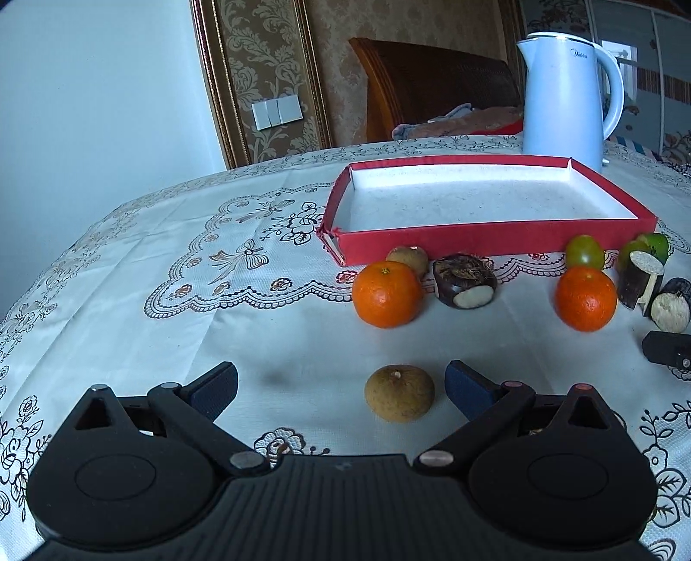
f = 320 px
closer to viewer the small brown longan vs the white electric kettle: small brown longan
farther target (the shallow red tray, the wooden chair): wooden chair
